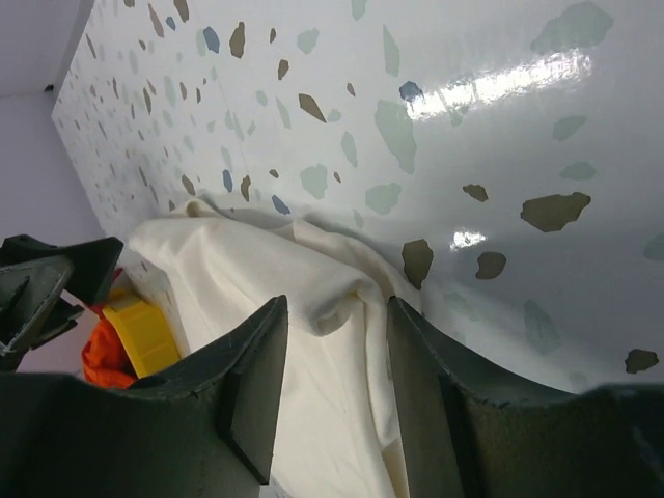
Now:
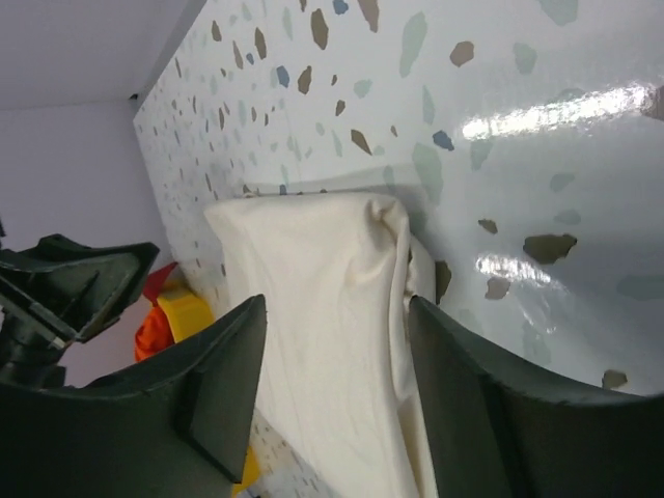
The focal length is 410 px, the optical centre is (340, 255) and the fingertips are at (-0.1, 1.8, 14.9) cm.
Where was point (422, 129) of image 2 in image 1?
[386, 82]
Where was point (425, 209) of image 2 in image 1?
[397, 179]
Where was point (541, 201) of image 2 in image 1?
[542, 156]
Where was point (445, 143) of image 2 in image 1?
[415, 96]
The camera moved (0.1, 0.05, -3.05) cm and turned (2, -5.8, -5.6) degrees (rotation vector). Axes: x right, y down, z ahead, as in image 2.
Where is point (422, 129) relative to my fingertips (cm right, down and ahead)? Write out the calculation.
In image 1: (386, 82)
Lens distortion: small
Without the rotation = (386, 82) rotated by (-2, 5.8, 5.6) degrees = (444, 103)
Parallax in y = 103 - 129 = -26 px
Pixels from centre = 103 - 255 = -152 px
Depth = (focal length * move down - pixels from centre * move ahead) / parallax = (410 * 0.05 - (-152) * (-3.05)) / (-26) = (20.5 - 463.6) / (-26) = -443.1 / (-26) = 17.0 cm
Right of the camera = (x - centre x) * depth / focal length = (422 - 340) * 17.0 / 410 = 3.4 cm
Down from the camera = (y - centre y) * depth / focal length = (129 - 255) * 17.0 / 410 = -5.2 cm
From the fingertips = (right, down, depth) - fingertips = (3.4, -5.2, 17.0) - (-0.1, 1.8, 14.9) = (3.5, -7.0, 2.1) cm
Between the fingers? no
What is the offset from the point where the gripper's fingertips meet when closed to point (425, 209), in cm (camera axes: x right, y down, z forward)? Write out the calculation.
In image 1: (397, 179)
Lens distortion: small
Without the rotation = (397, 179) rotated by (-2, 5.8, 5.6) degrees = (446, 200)
Parallax in x = 446 - 425 = 21 px
Pixels from centre = 446 - 340 = 106 px
Depth = (focal length * move right - pixels from centre * move ahead) / parallax = (410 * 0.1 - 106 * (-3.05)) / 21 = (41 - (-323.3)) / 21 = 364.3 / 21 = 17.3 cm
Right of the camera = (x - centre x) * depth / focal length = (425 - 340) * 17.3 / 410 = 3.6 cm
Down from the camera = (y - centre y) * depth / focal length = (209 - 255) * 17.3 / 410 = -1.9 cm
From the fingertips = (right, down, depth) - fingertips = (3.6, -1.9, 17.3) - (-0.1, 1.8, 14.9) = (3.7, -3.7, 2.4) cm
Between the fingers? no
